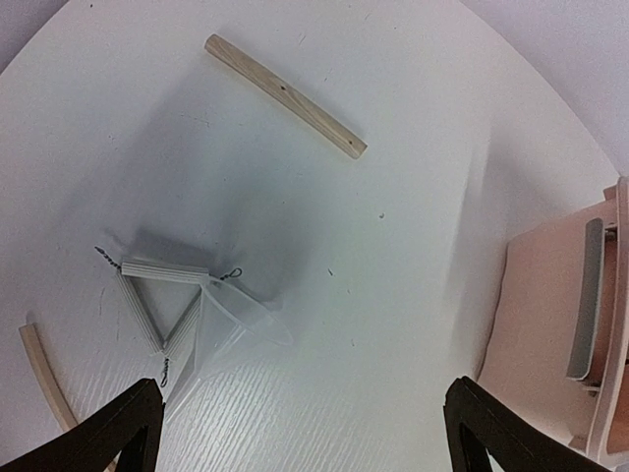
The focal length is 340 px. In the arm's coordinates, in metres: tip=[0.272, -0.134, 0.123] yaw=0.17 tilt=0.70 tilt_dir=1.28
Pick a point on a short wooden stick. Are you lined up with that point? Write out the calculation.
Short wooden stick: pixel (285, 95)
Going straight down, the gripper lands at: (237, 342)
Offset right in the image: about 0.028 m
Offset up in the image: about 0.179 m
Image right, in the arm's axes = (cos(yaw), sin(yaw)) = (cos(0.17), sin(0.17)) = (0.986, 0.169)
Image up, in the arm's axes = (-sin(yaw), cos(yaw)) = (-0.169, 0.986)
Move = offset right * image right + offset up * image up = 0.028 * (0.986, 0.169) + 0.179 * (-0.169, 0.986) = (-0.003, 0.181) m
Goal = tip + move = (0.272, -0.134) + (-0.003, 0.181) = (0.269, 0.047) m
Distance to move = sqrt((-0.003)^2 + 0.181^2) = 0.181 m
Lined up (within 0.02 m)? 0.181 >= 0.02, so no
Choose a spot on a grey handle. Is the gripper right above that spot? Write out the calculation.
Grey handle: pixel (587, 295)
Going straight down, the gripper lands at: (237, 342)
Offset right in the image: about 0.188 m
Offset up in the image: about 0.023 m
Image right, in the arm's axes = (cos(yaw), sin(yaw)) = (cos(0.17), sin(0.17)) = (0.986, 0.169)
Image up, in the arm's axes = (-sin(yaw), cos(yaw)) = (-0.169, 0.986)
Move = offset right * image right + offset up * image up = 0.188 * (0.986, 0.169) + 0.023 * (-0.169, 0.986) = (0.181, 0.054) m
Goal = tip + move = (0.272, -0.134) + (0.181, 0.054) = (0.453, -0.080) m
Distance to move = sqrt(0.181^2 + 0.054^2) = 0.189 m
Lined up (within 0.02 m)? 0.189 >= 0.02, so no
